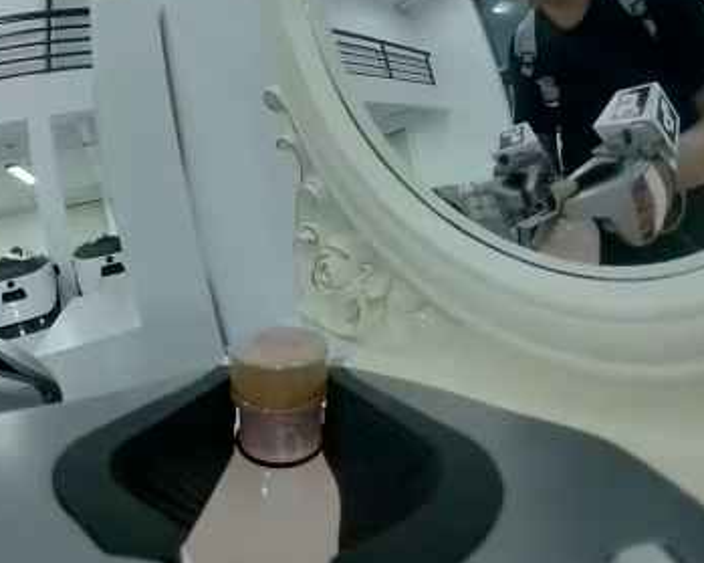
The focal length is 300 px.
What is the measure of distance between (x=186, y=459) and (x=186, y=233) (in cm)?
94.2

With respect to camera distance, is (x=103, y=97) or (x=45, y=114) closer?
(x=103, y=97)

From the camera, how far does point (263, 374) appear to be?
89mm

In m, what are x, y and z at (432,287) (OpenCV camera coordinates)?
(0.063, 0.005, 0.242)

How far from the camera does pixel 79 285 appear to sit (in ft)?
5.507

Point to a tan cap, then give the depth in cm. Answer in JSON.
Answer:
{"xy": [279, 372], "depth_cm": 8.9}

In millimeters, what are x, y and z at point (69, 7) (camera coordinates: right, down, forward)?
(-3106, -3044, 1638)

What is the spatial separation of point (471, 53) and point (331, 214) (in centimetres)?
19.6

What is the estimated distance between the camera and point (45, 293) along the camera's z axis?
142.2 cm

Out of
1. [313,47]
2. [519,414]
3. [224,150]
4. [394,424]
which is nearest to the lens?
[394,424]

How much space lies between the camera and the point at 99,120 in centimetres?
63.7

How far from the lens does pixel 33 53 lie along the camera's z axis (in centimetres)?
143.8

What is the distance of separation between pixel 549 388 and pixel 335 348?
8.89 inches

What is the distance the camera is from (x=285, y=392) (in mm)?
91

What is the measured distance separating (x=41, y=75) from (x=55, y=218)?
1.443 meters

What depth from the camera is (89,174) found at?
8.786 ft

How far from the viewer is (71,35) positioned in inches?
64.91

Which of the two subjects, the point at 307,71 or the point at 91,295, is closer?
the point at 307,71

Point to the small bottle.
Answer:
[275, 521]
